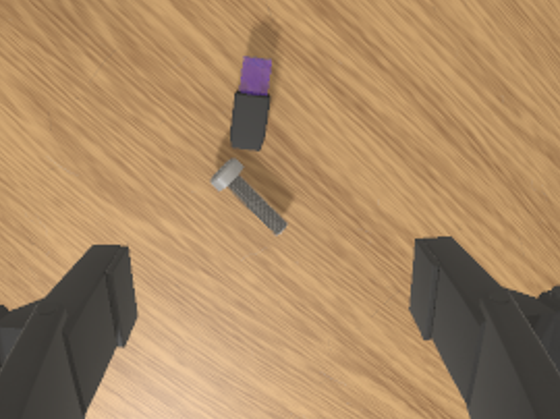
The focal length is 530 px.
Measure the bolt at (x=247, y=196) to the point at (x=347, y=337), straight line. I need it in centimetres.
9.4

Measure the plug at (x=252, y=104) to the point at (x=372, y=108), straight line. I need it in centimetres.
5.5

Measure the point at (x=1, y=96) to the point at (x=137, y=339), straight line. I need it in centimetres.
13.8

Could you estimate how far the plug at (x=252, y=104) is from the camera? I need it in centimetres.
21.2

distance camera the bolt at (x=247, y=196)
I need it in centimetres.
22.8

How far from the camera would you say the point at (x=372, y=108) is? I need it in centimetres.
22.8

The point at (x=1, y=96): less than 40 centimetres from camera?
Yep.

